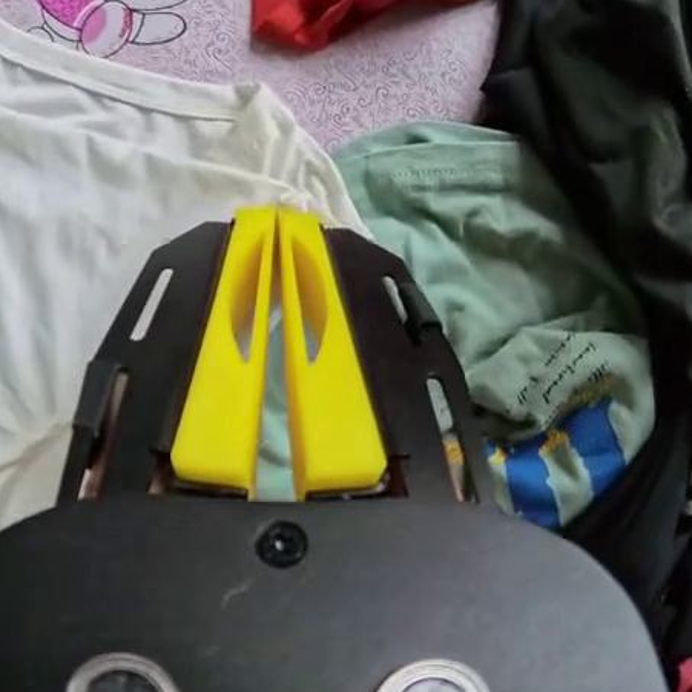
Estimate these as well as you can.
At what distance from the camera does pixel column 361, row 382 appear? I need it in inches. around 3.1 in
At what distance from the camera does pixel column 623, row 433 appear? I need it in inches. around 6.4 in
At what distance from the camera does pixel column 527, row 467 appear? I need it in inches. around 7.1 in
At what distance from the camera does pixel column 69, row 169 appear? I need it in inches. around 6.5 in
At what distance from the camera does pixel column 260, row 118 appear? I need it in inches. around 6.8 in
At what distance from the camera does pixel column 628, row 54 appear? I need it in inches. around 5.8 in
